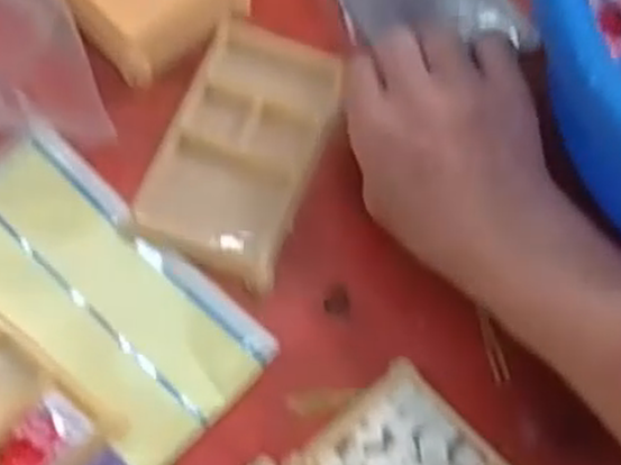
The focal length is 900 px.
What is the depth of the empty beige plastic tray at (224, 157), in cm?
46.3
